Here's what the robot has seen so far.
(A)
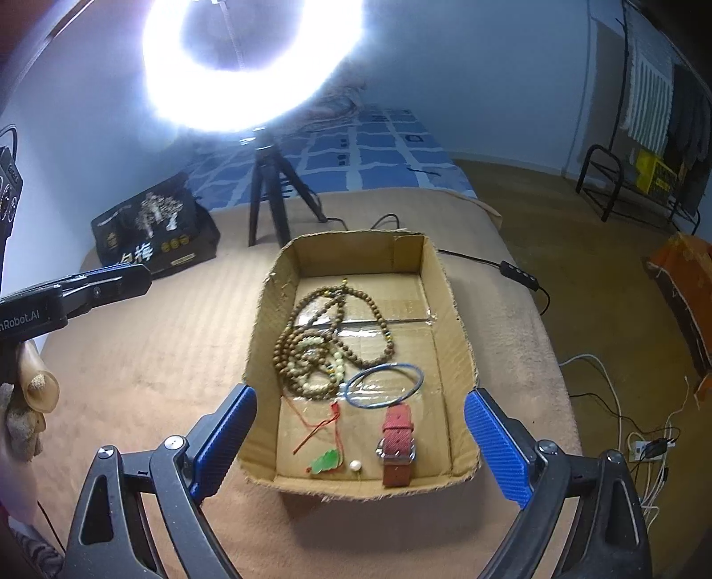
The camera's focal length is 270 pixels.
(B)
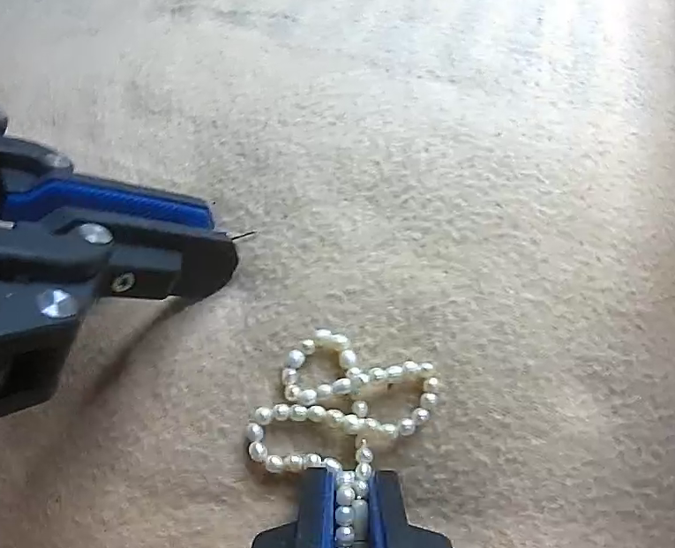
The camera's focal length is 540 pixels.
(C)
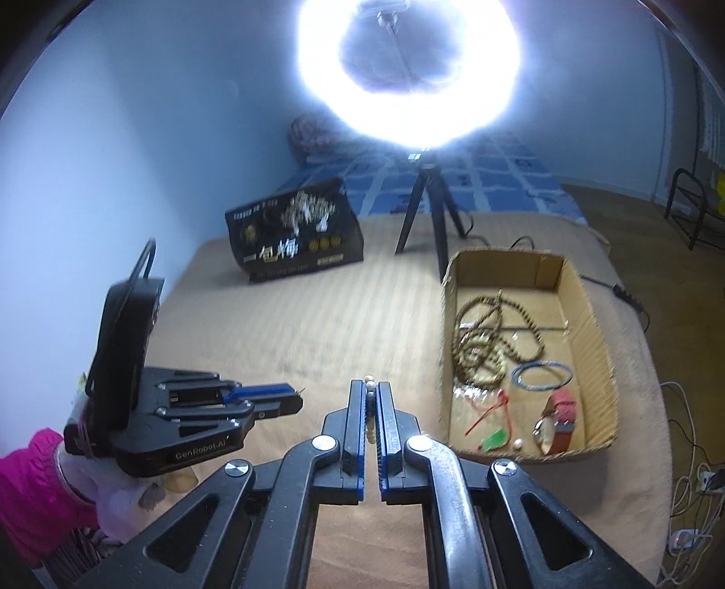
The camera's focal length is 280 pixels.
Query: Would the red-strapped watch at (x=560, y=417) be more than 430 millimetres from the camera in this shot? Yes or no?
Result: No
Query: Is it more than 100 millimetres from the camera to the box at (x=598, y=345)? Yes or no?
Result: Yes
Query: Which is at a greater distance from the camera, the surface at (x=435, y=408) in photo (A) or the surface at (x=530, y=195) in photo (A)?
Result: The surface at (x=530, y=195) in photo (A)
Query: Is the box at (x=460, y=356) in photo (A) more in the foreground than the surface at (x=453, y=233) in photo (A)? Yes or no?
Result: Yes
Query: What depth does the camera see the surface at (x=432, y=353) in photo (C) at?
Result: Roughly 331 millimetres
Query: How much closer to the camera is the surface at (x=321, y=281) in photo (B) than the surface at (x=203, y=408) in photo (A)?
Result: 108 millimetres
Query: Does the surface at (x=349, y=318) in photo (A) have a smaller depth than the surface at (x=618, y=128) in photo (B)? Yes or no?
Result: No
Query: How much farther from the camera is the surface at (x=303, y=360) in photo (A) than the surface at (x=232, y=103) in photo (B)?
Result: 97 millimetres
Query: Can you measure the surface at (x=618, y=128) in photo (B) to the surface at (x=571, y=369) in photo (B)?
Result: Roughly 86 millimetres
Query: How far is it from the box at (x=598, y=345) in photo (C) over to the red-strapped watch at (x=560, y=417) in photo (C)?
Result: Roughly 108 millimetres
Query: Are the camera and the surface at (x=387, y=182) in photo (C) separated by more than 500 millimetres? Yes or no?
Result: Yes
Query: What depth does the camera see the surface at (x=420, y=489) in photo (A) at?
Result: Roughly 144 millimetres
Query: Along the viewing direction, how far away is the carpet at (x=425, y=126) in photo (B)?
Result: Roughly 161 millimetres
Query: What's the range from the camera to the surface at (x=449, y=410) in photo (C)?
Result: Roughly 257 millimetres
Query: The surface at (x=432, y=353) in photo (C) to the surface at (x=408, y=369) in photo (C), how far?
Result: Roughly 36 millimetres
